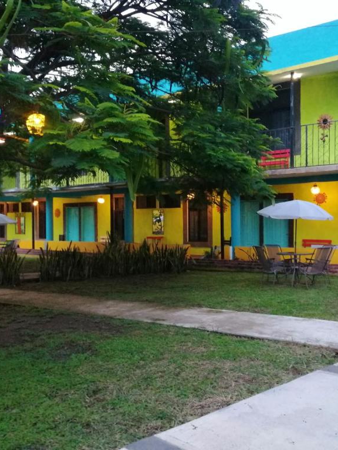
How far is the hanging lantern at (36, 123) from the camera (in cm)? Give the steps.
Opposite edges: (35, 112), (35, 135)
Physical span ~ 31.8 cm
Span in the image = 135 - 112 = 23 px
Focal length ~ 470 px
Depth = focal length * physical span / span in the image = 470 * 31.8 / 23 = 649.8 cm
